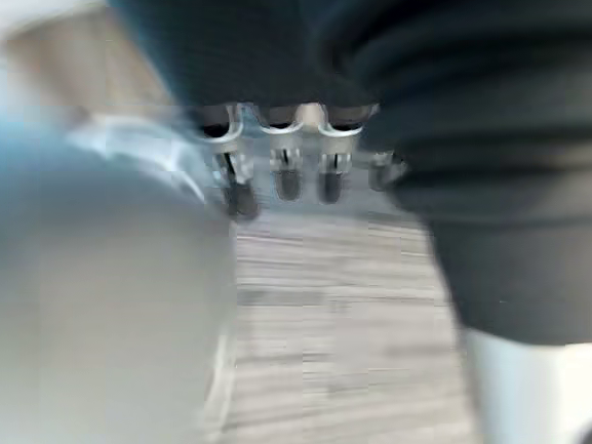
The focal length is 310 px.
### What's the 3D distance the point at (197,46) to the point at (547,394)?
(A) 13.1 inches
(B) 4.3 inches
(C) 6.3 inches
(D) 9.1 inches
B

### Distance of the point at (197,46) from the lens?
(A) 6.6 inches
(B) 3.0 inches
B

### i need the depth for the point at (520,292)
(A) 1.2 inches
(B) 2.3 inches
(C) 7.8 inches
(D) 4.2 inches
B

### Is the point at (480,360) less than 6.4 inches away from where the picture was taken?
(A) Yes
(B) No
A

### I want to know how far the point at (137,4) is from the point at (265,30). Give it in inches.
1.1 inches

